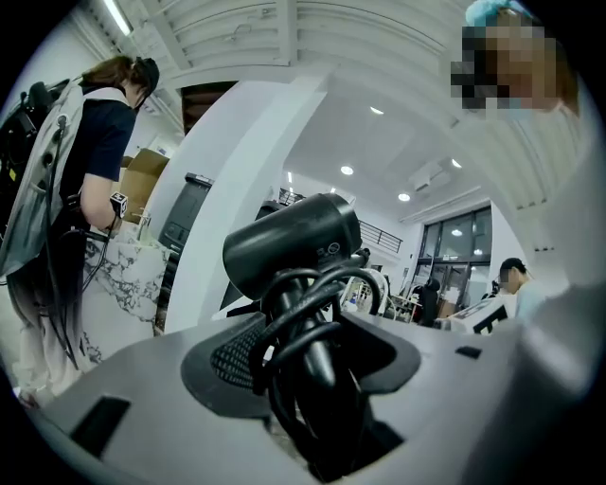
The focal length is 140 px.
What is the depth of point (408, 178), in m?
4.465
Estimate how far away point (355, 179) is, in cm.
582.5
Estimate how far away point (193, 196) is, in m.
0.996
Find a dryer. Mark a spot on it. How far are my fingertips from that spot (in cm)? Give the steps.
Where the fingertips would meet: at (312, 308), depth ≈ 11.0 cm
Dryer: at (294, 236), depth ≈ 10.4 cm
Ahead = object depth - fingertip depth = 10.4 - 11.0 = -0.6 cm
Right of the fingertips ≈ -1.4 cm
Down from the fingertips ≈ -5.8 cm
Distance = sqrt(ahead^2 + right^2 + down^2) = sqrt((-0.6)^2 + (-1.4)^2 + (-5.8)^2) = 6.0 cm
